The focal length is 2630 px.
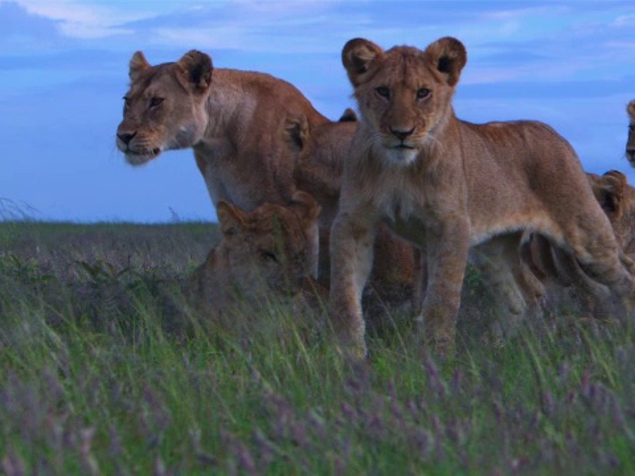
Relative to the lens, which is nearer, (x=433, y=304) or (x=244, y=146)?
(x=433, y=304)

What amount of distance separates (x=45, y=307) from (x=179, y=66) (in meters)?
4.22

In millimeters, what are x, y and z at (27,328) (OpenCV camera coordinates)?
(-991, 309, 8982)

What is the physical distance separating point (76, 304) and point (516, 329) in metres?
2.16

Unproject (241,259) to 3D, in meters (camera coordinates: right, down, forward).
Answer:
(-0.35, 0.10, 12.01)

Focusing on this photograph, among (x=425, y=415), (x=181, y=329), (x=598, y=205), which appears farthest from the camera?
(x=598, y=205)

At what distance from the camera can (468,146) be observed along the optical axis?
13.4m

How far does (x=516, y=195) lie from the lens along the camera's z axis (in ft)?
45.7

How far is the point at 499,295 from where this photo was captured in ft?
49.9

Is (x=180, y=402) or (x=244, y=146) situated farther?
(x=244, y=146)

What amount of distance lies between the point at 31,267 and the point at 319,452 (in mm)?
8164

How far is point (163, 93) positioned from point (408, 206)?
4080mm

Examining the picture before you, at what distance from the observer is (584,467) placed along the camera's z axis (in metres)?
6.37

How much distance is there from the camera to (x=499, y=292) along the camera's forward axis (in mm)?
15222

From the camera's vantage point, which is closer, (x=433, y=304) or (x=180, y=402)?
(x=180, y=402)

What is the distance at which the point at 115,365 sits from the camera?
977 centimetres

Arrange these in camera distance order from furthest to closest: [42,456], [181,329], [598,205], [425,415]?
[598,205], [181,329], [425,415], [42,456]

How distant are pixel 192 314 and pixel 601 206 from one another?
17.0ft

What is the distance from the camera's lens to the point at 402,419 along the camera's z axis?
23.0ft

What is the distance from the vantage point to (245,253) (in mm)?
11998

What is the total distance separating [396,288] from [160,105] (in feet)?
6.01

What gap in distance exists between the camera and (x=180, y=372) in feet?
29.7

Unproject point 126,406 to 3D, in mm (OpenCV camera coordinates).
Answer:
(-587, 518, 8087)
